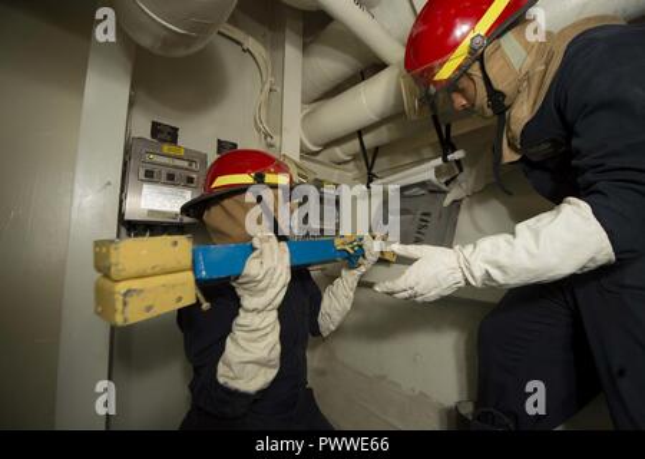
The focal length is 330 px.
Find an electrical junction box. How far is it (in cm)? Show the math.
Pixel: (161, 181)
Edge pixels: (134, 221), (184, 148)
Size in the image = √((184 − 134)² + (221 − 148)²) = 88 px
Real size ≈ 29.0 cm
Depth = focal length × real size ÷ size in the image = 330 × 29.0 ÷ 88 = 108.8 cm
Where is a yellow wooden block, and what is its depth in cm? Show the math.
Pixel: (142, 297)
Edge pixels: (95, 304), (194, 289)
Size in the image = √((194 − 95)² + (304 − 289)²) = 100 px
Real size ≈ 18.4 cm
Depth = focal length × real size ÷ size in the image = 330 × 18.4 ÷ 100 = 60.7 cm
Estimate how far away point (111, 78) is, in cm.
99.6
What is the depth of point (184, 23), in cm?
87.5
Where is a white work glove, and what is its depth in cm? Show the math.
Pixel: (509, 256)
Edge pixels: (374, 287), (607, 235)
Size in the image = √((607 − 374)² + (287 − 235)²) = 239 px
Real size ≈ 48.2 cm
Depth = focal length × real size ÷ size in the image = 330 × 48.2 ÷ 239 = 66.6 cm
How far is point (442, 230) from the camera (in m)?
1.259
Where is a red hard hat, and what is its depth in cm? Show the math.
Pixel: (238, 177)
Edge pixels: (182, 205), (278, 159)
Size in the image = √((278 − 182)² + (205 − 159)²) = 106 px
Real size ≈ 31.5 cm
Depth = focal length × real size ÷ size in the image = 330 × 31.5 ÷ 106 = 98.1 cm
